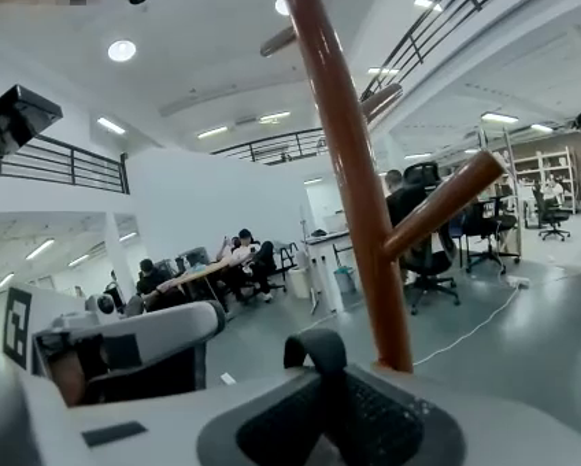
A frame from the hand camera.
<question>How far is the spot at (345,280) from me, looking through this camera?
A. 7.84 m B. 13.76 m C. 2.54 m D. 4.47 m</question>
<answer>C. 2.54 m</answer>
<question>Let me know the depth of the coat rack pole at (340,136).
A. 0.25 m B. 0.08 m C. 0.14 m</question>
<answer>C. 0.14 m</answer>
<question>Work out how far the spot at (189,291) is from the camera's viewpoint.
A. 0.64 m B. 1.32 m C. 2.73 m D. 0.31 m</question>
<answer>C. 2.73 m</answer>
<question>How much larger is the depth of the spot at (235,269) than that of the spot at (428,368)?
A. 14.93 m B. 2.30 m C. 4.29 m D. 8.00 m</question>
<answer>B. 2.30 m</answer>
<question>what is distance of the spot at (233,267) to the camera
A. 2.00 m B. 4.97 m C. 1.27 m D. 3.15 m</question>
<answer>D. 3.15 m</answer>
